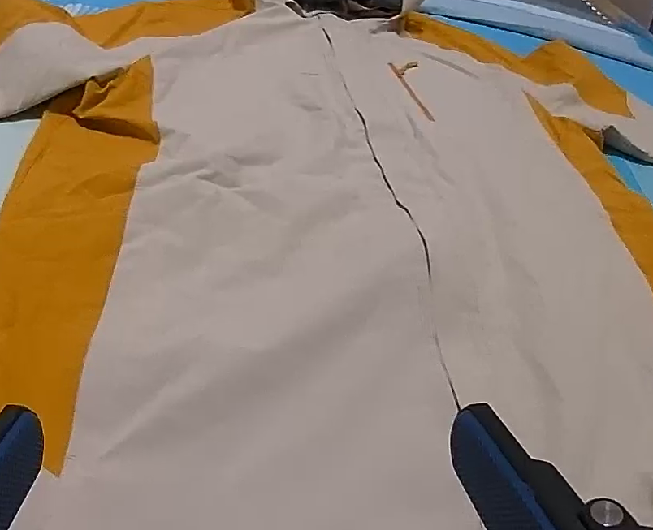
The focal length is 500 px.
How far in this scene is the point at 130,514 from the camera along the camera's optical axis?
0.681ft

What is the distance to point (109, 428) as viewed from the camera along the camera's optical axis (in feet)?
0.761

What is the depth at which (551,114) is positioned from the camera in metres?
0.577

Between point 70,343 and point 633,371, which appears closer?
point 70,343

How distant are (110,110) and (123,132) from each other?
3.0 cm

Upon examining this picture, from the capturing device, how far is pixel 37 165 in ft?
1.126

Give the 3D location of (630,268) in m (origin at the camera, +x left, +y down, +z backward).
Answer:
(-0.282, 0.003, -0.398)

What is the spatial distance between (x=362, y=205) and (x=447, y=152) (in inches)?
5.22

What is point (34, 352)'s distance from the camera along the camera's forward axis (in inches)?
9.63

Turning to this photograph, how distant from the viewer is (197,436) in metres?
0.242

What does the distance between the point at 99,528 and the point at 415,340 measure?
209 millimetres

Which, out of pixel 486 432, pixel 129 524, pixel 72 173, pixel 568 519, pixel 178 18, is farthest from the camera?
pixel 178 18

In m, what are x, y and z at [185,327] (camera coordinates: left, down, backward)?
(0.082, 0.037, -0.281)

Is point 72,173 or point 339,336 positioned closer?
point 339,336

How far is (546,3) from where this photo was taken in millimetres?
1090

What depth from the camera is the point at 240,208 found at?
0.353 m

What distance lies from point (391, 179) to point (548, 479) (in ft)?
1.120

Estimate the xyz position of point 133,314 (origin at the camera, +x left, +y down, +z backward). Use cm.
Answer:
(11.4, 3.0, -28.0)

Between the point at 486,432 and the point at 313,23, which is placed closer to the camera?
the point at 486,432

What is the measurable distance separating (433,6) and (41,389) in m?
0.834

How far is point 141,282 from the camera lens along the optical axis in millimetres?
296

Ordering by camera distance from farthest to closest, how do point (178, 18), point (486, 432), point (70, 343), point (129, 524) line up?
point (178, 18) > point (70, 343) > point (129, 524) > point (486, 432)

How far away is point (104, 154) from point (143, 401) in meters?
0.222
